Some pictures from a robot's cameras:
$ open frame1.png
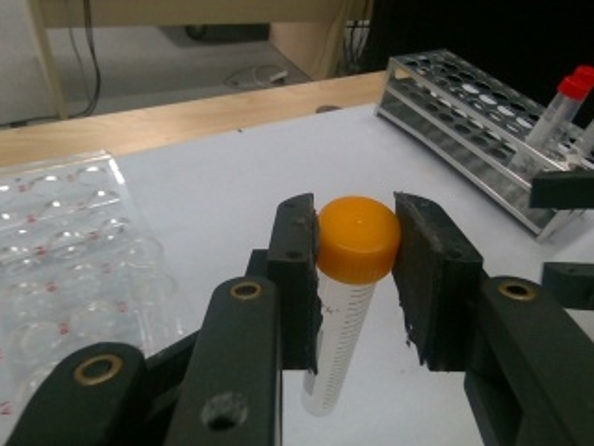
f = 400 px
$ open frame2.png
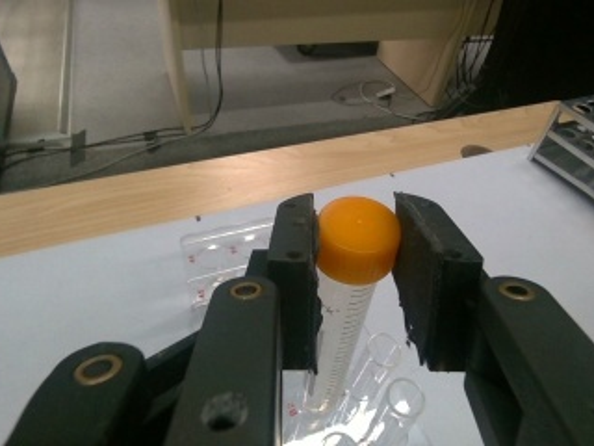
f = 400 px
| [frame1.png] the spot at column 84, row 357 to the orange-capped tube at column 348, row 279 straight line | 0.059 m. |
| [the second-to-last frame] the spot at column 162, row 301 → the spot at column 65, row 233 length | 0.066 m. |
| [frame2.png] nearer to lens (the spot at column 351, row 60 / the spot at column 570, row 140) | The spot at column 570, row 140. |
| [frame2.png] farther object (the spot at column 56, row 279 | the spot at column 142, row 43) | The spot at column 142, row 43. |
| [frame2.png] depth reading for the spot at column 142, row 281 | 0.302 m. |
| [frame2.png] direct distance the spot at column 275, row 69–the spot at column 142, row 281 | 1.942 m. |
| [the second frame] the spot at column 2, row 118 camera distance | 1.383 m. |
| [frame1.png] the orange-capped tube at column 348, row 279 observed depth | 0.100 m. |
